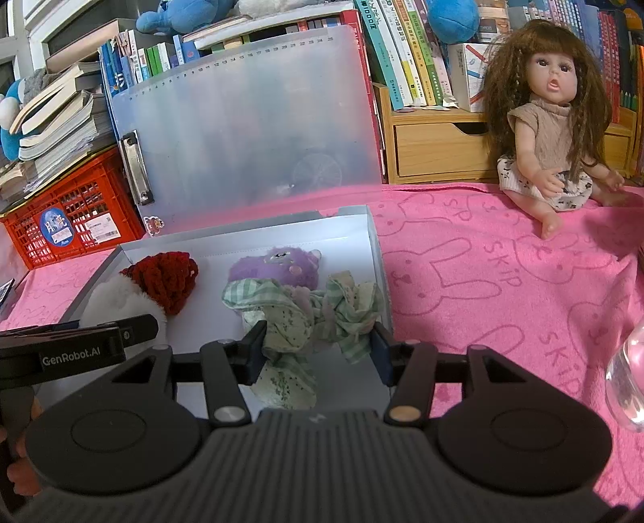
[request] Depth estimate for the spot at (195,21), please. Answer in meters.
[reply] I'd estimate 0.294 m.
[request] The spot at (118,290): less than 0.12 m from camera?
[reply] No
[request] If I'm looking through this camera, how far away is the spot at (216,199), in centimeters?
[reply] Around 36.6 cm.
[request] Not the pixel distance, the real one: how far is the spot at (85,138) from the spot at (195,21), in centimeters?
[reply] ~21.8 cm
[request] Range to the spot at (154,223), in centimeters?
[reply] Maybe 35.9 cm.
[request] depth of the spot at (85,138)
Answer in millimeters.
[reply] It's roughly 285 mm from the lens.
